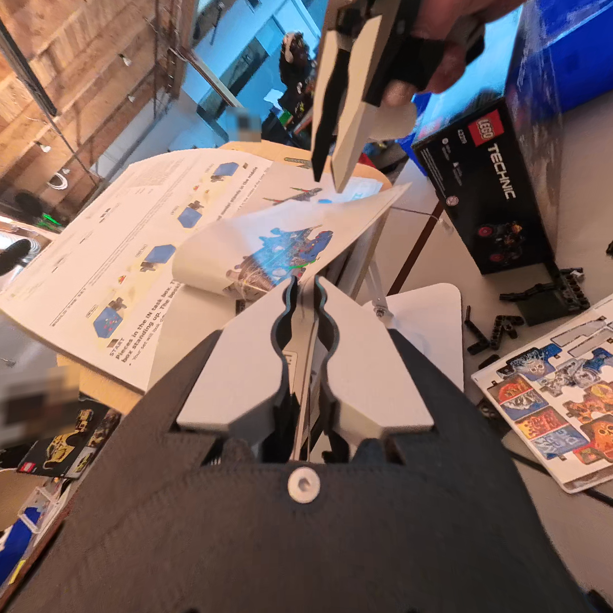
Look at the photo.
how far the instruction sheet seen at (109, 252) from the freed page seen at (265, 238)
roughly 0.199 m
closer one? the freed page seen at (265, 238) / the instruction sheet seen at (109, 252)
The freed page is nearer the lens.
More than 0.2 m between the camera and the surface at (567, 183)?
Yes.
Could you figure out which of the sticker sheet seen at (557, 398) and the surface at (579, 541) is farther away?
I think the sticker sheet seen at (557, 398).
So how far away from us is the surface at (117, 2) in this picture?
Its depth is about 3.743 m.
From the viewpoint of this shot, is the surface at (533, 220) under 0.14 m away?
No.
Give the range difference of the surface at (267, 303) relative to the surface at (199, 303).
Looks like -0.101 m.
